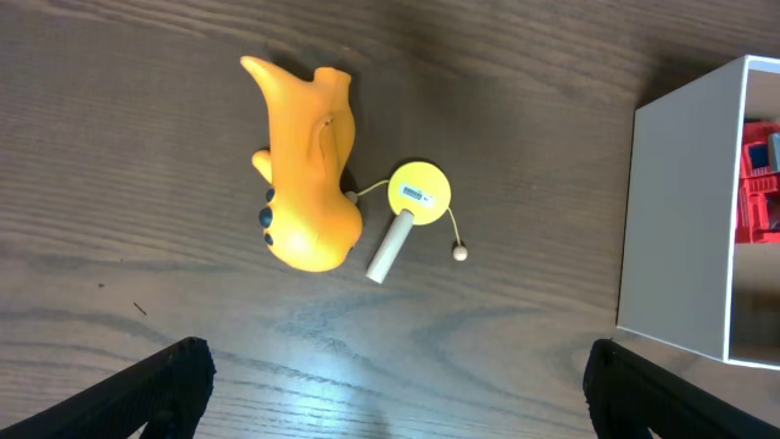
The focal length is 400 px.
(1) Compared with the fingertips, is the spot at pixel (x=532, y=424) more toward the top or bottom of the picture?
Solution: Bottom
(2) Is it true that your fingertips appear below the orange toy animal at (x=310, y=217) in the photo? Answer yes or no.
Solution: Yes
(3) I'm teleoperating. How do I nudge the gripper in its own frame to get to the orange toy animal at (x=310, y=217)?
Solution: 0.052 m to the left, 0.037 m down and 0.156 m forward
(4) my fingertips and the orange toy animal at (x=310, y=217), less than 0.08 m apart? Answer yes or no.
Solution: No
